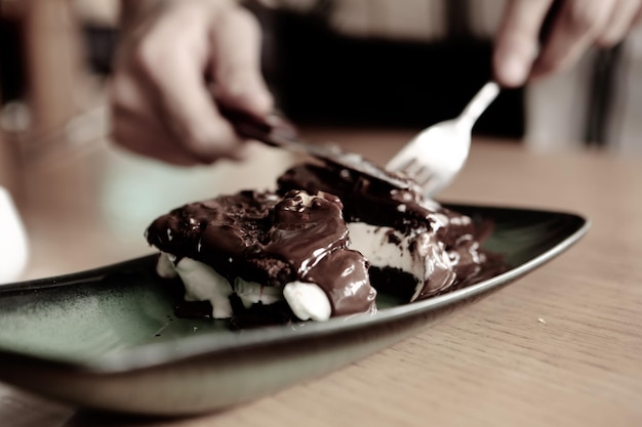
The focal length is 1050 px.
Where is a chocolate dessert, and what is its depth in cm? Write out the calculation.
Location: (316, 248)
Endpoints: (153, 245), (497, 257)
Apparent size = √((497 - 153)² + (257 - 245)²) = 344 px
True size ≈ 13.4 cm
Depth = focal length × true size / apparent size = 1050 × 13.4 / 344 = 40.9 cm
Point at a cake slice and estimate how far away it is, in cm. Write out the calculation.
Location: (266, 254)
Endpoints: (147, 236), (366, 270)
Apparent size = √((366 - 147)² + (270 - 236)²) = 222 px
True size ≈ 8.2 cm
Depth = focal length × true size / apparent size = 1050 × 8.2 / 222 = 38.8 cm
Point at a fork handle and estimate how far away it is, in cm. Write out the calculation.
Location: (480, 102)
Endpoints: (464, 121), (495, 83)
Apparent size = √((495 - 464)² + (121 - 83)²) = 49 px
True size ≈ 2.5 cm
Depth = focal length × true size / apparent size = 1050 × 2.5 / 49 = 53.6 cm
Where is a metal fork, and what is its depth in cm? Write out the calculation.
Location: (442, 146)
Endpoints: (412, 177), (498, 86)
Apparent size = √((498 - 412)² + (177 - 86)²) = 125 px
True size ≈ 6.0 cm
Depth = focal length × true size / apparent size = 1050 × 6.0 / 125 = 50.4 cm
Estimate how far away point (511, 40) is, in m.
0.57
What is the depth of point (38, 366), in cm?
32.2
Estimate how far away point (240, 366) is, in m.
0.33
